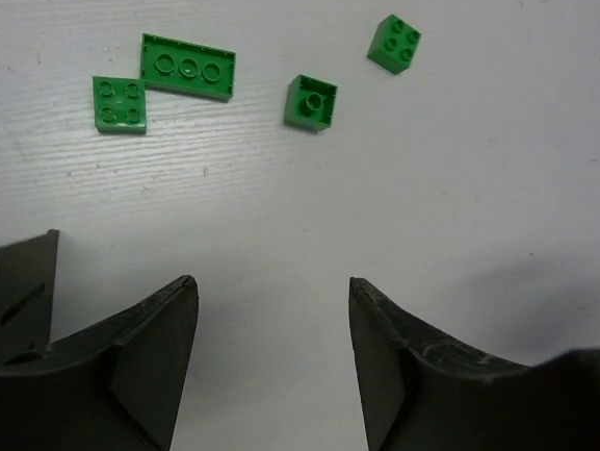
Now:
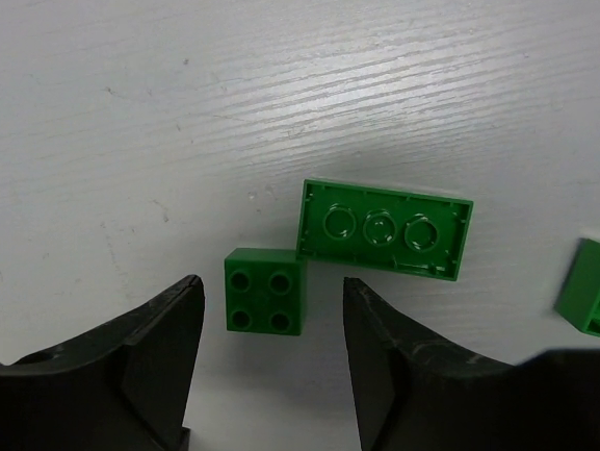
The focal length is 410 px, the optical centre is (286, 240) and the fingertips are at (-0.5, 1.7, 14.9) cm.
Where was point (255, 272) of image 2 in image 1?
[115, 82]
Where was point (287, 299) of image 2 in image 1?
[137, 100]
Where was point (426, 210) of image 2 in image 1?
[213, 57]
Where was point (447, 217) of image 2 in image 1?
[224, 61]
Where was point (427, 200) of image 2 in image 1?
[213, 50]
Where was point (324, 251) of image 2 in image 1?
[156, 80]
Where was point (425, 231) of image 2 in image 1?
[213, 70]
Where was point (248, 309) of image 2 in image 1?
[112, 106]
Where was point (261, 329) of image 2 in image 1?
[121, 119]
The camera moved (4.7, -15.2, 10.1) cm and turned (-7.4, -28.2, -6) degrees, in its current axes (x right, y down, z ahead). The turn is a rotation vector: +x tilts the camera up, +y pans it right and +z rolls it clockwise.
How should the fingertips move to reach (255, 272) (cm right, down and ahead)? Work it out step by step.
In image 1: (115, 82)
Lens distortion: small
With the camera's turn undone = (115, 82) rotated by (7.4, 28.2, 6) degrees = (342, 24)
Shift in y = 24 - 272 = -248 px
Pixels from centre = 24 - 240 = -216 px
Depth = (focal length * move down - pixels from centre * move ahead) / shift = (410 * (-15.2) - (-216) * 10.1) / (-248) = (-6232 - (-2181.6)) / (-248) = -4050.4 / (-248) = 16.3 cm
Right of the camera = (x - centre x) * depth / focal length = (255 - 286) * 16.3 / 410 = -1.2 cm
Down from the camera = (y - centre y) * depth / focal length = (272 - 240) * 16.3 / 410 = 1.3 cm
From the fingertips = (right, down, depth) - fingertips = (-1.2, 1.3, 16.3) - (-0.5, 1.7, 14.9) = (-0.7, -0.4, 1.4) cm
Is that point where the fingertips would close? maybe
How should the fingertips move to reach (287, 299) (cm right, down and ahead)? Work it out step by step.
In image 1: (137, 100)
Lens distortion: small
With the camera's turn undone = (137, 100) rotated by (7.4, 28.2, 6) degrees = (361, 40)
Shift in y = 40 - 299 = -259 px
Pixels from centre = 40 - 240 = -200 px
Depth = (focal length * move down - pixels from centre * move ahead) / shift = (410 * (-15.2) - (-200) * 10.1) / (-259) = (-6232 - (-2020)) / (-259) = -4212 / (-259) = 16.3 cm
Right of the camera = (x - centre x) * depth / focal length = (287 - 286) * 16.3 / 410 = 0.0 cm
Down from the camera = (y - centre y) * depth / focal length = (299 - 240) * 16.3 / 410 = 2.3 cm
From the fingertips = (right, down, depth) - fingertips = (0.0, 2.3, 16.3) - (-0.5, 1.7, 14.9) = (0.5, 0.6, 1.4) cm
Is that point where the fingertips would close? maybe
